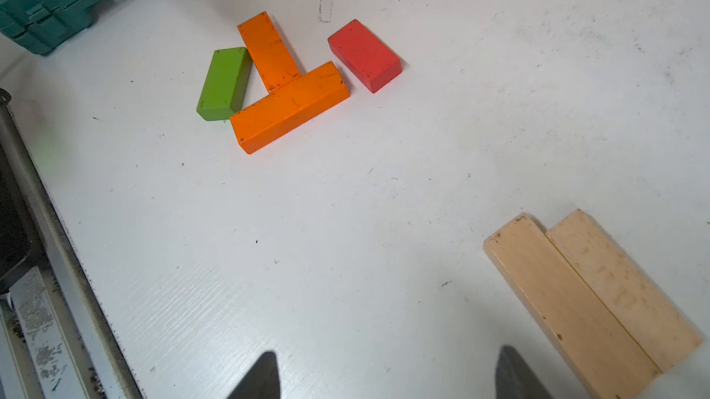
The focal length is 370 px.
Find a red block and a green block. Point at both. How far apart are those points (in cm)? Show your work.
Red block: at (364, 54), depth ≈ 28.8 cm
Green block: at (221, 97), depth ≈ 29.4 cm
Difference in the image plane ≈ 11.8 cm
Depth difference = 29.4 - 28.8 = 0.6 cm
Total distance = sqrt(difference in the image plane^2 + depth difference^2) = sqrt(11.8^2 + 0.6^2) = 11.8 cm
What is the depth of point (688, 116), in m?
0.236
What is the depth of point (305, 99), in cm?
27.8
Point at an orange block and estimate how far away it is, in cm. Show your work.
Position in the image: (309, 95)
Edges: (236, 137), (341, 76)
Size in the image = sqrt((341 - 236)^2 + (137 - 76)^2) = 121 px
Physical size ≈ 8.9 cm
Depth = focal length * physical size / size in the image = 370 * 8.9 / 121 = 27.2 cm
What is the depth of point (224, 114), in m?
0.295
